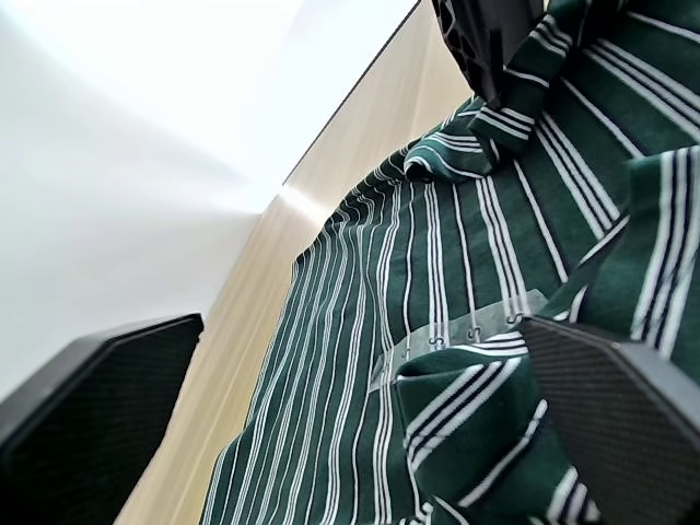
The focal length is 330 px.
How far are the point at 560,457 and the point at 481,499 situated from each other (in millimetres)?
24

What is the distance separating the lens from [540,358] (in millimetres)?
87

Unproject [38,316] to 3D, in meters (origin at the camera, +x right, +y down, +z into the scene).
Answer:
(-0.531, 0.056, 0.555)

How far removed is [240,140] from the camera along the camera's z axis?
2.762 feet

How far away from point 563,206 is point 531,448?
97 mm

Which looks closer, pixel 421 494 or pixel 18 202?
pixel 421 494

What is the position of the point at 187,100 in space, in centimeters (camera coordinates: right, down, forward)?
(-38.2, -42.2, 76.3)

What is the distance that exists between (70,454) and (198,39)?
855mm

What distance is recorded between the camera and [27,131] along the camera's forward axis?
23.33 inches

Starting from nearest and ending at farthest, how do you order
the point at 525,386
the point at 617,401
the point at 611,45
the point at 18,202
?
the point at 617,401 → the point at 525,386 → the point at 611,45 → the point at 18,202

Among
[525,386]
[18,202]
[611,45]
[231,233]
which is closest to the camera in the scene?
[525,386]

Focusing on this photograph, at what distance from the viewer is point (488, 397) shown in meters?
0.10

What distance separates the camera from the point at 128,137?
0.71 m

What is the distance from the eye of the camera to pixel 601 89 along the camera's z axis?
0.474 feet

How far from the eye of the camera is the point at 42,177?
1.959 ft

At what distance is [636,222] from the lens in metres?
0.09

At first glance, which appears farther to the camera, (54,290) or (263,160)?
(263,160)

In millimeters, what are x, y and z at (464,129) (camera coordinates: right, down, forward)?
(69, -96, 206)

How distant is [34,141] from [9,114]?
5.9 centimetres

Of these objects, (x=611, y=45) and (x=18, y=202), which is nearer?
(x=611, y=45)

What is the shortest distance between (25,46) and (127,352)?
918 mm

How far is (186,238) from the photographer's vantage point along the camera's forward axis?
0.74 meters

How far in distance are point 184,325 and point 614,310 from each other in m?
0.11
